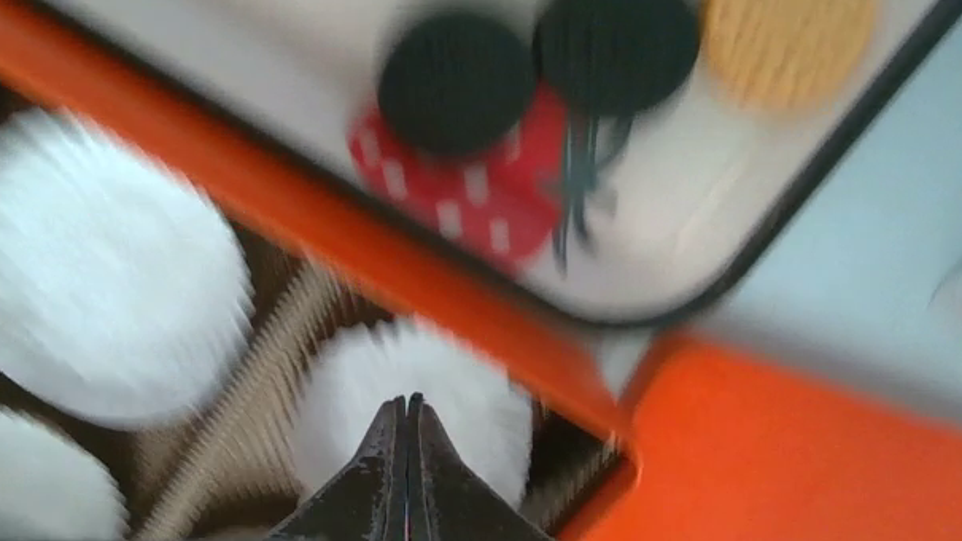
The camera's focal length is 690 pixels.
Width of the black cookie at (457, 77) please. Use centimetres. Probably around 4.1 centimetres.
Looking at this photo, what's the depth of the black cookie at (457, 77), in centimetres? Depth: 19.4 centimetres.
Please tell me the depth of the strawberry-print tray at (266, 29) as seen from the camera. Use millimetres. Its depth is about 196 millimetres.
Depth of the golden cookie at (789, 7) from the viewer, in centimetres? Its depth is about 18.7 centimetres.
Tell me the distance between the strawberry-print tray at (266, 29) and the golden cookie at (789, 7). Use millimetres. That's roughly 146 millimetres.
